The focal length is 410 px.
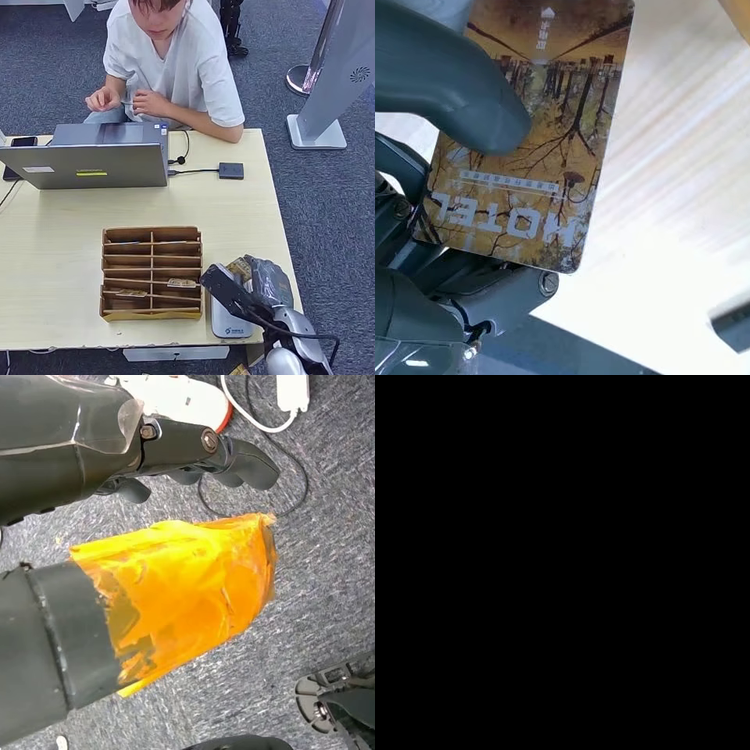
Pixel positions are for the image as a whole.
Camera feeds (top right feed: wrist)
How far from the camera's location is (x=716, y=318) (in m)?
0.361

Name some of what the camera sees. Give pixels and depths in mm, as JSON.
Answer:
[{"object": "room key", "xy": [537, 131], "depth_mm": 124}]

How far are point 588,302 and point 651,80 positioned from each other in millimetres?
180

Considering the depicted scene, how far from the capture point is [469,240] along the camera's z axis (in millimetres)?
123

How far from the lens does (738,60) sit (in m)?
0.214

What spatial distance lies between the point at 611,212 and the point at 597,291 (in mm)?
80

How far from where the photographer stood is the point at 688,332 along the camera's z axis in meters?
0.370

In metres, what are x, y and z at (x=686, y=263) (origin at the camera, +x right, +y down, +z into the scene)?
(0.090, 0.056, 0.307)

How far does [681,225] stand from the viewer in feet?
0.921

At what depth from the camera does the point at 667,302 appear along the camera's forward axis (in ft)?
1.099

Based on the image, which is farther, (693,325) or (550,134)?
(693,325)

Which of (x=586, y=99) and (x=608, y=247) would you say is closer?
(x=586, y=99)

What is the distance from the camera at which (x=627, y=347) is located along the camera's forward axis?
370 mm

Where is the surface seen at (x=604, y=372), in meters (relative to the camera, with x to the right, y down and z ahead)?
(0.143, 0.649, 1.423)

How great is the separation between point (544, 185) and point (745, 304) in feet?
0.979

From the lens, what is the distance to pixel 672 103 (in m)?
0.222

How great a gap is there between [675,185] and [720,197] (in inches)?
1.38

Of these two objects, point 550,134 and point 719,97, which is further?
point 719,97
